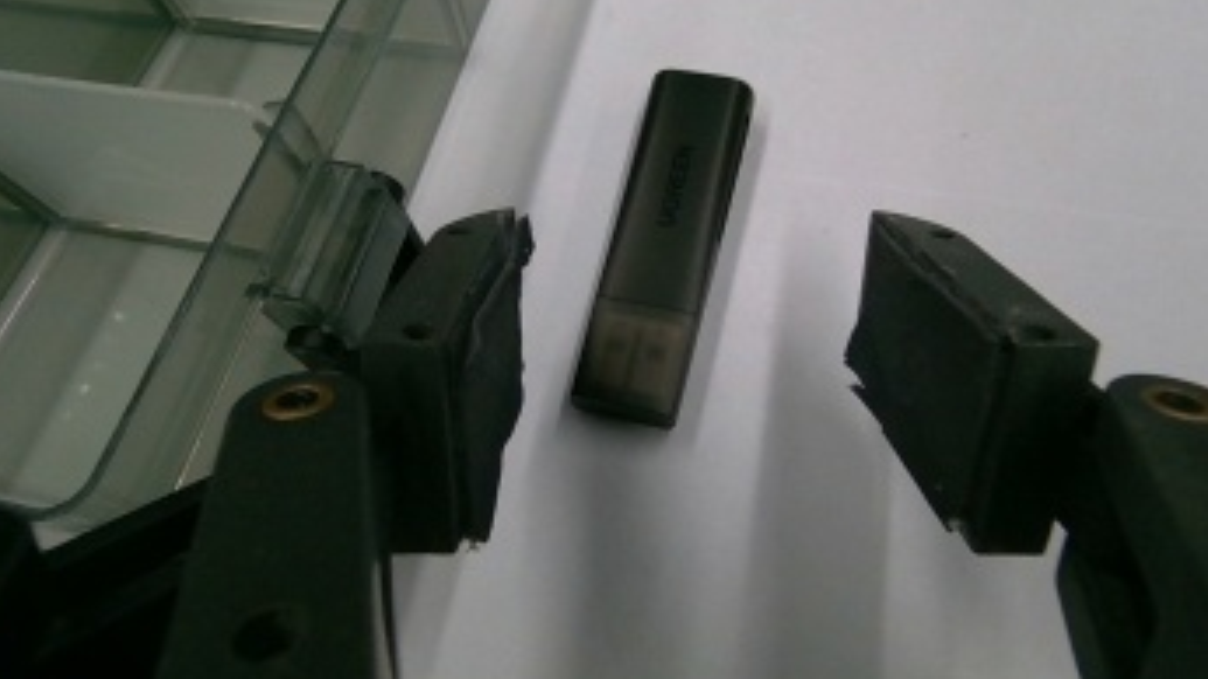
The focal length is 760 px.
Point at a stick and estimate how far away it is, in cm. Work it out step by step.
Pixel: (663, 246)
Opposite edges: (613, 233), (715, 258)
Apparent size = √((715 − 613)² + (258 − 233)²) = 105 px
Real size ≈ 1.7 cm
Depth = focal length × real size ÷ apparent size = 760 × 1.7 ÷ 105 = 12.3 cm
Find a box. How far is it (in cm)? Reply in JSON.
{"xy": [110, 113], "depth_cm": 9.9}
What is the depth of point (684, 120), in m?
0.132
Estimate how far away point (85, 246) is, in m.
0.134
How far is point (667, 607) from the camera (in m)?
0.104
